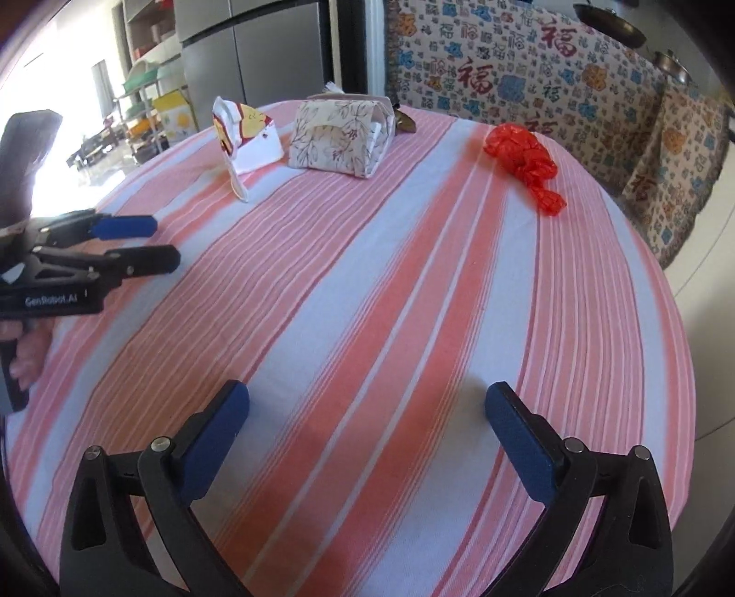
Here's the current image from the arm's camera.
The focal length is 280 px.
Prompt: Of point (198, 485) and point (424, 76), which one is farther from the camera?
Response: point (424, 76)

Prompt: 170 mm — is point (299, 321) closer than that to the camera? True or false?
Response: true

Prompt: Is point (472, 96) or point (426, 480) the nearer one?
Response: point (426, 480)

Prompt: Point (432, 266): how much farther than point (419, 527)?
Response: 73 mm

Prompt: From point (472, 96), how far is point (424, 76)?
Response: 170 mm

